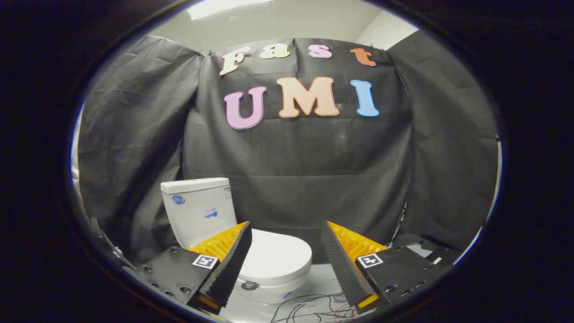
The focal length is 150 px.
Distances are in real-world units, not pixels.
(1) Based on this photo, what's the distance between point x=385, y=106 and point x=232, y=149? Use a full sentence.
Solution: The vector from point x=385, y=106 to point x=232, y=149 has a length of 0.988 m.
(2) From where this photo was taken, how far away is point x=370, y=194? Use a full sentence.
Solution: Point x=370, y=194 has a depth from the camera of 0.737 m.
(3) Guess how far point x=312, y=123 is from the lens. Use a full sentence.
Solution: From the look of it, point x=312, y=123 is 0.757 m from the camera.
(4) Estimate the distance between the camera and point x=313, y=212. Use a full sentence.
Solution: The camera sees point x=313, y=212 at a depth of 0.781 m.
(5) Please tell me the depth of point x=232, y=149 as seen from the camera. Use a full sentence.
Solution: Point x=232, y=149 sits 0.828 m from the camera.
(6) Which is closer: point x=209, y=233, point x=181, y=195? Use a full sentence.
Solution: Out of point x=209, y=233 and point x=181, y=195, closest to the camera is point x=181, y=195.
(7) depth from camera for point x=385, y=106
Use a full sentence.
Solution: The distance from the camera to point x=385, y=106 is 0.685 m.
